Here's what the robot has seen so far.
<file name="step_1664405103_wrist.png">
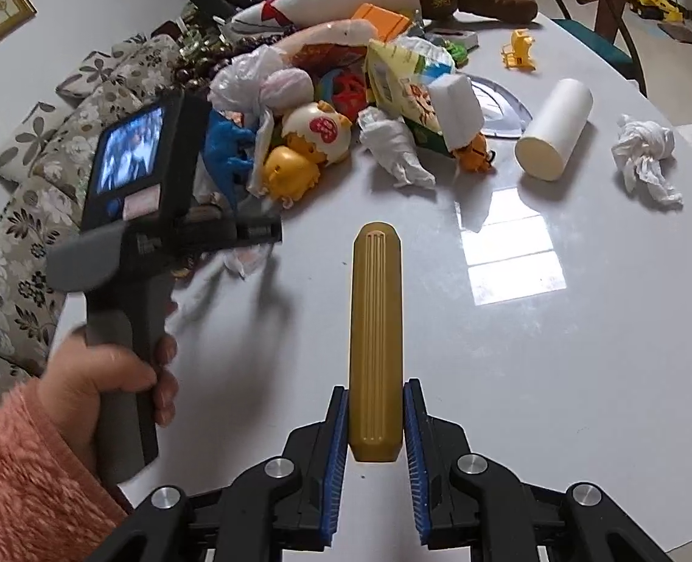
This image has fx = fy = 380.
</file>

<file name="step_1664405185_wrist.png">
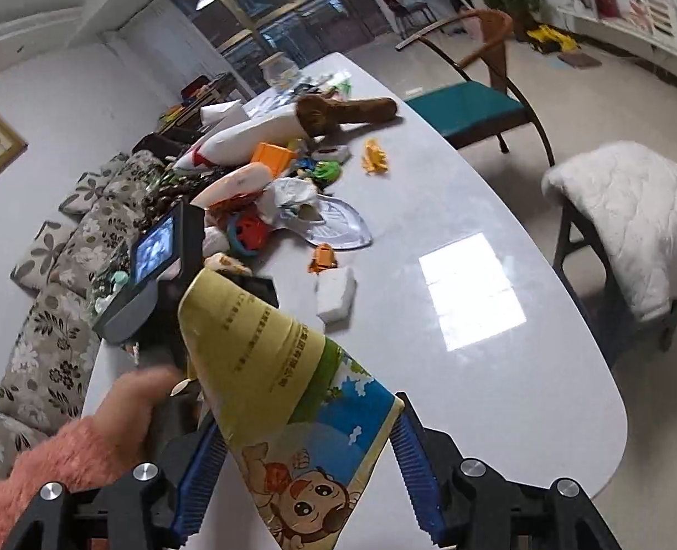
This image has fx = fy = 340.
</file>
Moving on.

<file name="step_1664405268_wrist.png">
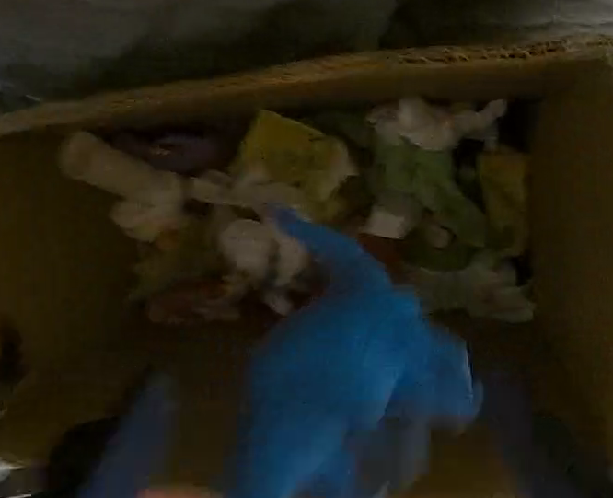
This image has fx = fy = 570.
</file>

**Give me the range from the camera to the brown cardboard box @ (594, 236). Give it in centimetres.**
26.3 cm

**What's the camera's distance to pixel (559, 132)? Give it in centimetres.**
31.2 cm

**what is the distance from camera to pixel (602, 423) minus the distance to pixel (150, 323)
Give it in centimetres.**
-28.1 cm

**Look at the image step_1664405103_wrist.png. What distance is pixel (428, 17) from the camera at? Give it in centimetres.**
43.2 cm

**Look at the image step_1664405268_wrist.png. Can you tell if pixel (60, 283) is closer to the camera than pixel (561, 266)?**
Nope

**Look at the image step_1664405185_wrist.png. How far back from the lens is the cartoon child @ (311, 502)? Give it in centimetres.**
8.4 cm

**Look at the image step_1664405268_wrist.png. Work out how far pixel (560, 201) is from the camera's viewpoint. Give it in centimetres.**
33.5 cm

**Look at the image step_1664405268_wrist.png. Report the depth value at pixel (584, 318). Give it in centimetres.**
29.1 cm

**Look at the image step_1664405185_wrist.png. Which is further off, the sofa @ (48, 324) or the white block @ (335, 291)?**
The sofa

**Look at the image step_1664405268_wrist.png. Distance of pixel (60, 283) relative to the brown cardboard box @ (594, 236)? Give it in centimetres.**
38.6 cm

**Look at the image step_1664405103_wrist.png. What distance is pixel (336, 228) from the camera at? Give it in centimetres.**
29.4 cm

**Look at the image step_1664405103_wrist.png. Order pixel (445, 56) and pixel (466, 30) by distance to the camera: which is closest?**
Pixel (445, 56)

